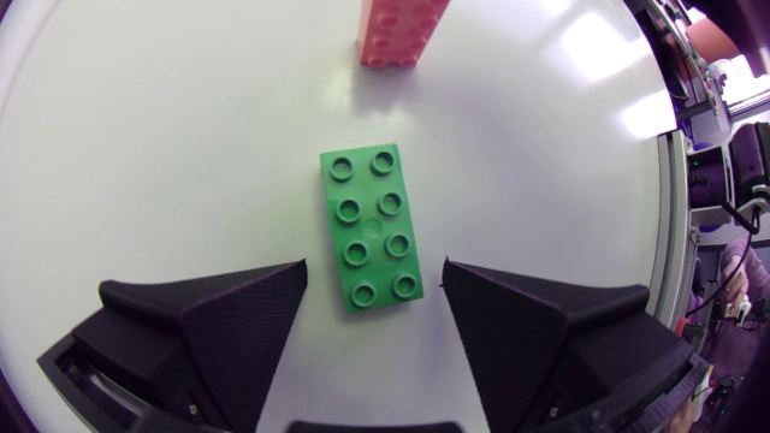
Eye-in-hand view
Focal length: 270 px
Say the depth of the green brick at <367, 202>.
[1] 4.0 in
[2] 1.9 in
[1]
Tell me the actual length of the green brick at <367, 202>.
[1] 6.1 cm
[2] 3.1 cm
[1]
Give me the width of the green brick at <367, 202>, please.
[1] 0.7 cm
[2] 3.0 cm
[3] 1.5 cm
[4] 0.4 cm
[2]
